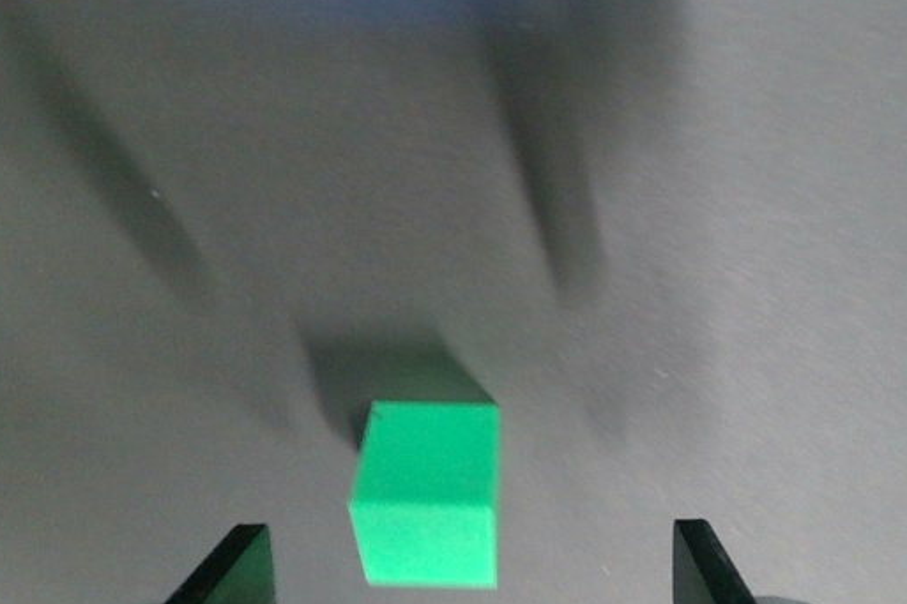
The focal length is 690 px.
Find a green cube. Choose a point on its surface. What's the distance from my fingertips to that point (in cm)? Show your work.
Where the fingertips would meet: at (475, 566), depth ≈ 16.4 cm
Green cube: at (425, 493), depth ≈ 16.7 cm
Forward = object depth - fingertip depth = 16.7 - 16.4 = 0.3 cm
Right of the fingertips ≈ -1.2 cm
Down from the fingertips ≈ -1.7 cm
Total distance = √(forward² + right² + down²) = √(0.3² + (-1.2)² + (-1.7)²) = 2.1 cm
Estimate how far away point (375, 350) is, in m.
0.178
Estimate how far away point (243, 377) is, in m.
0.184
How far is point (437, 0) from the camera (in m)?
0.126
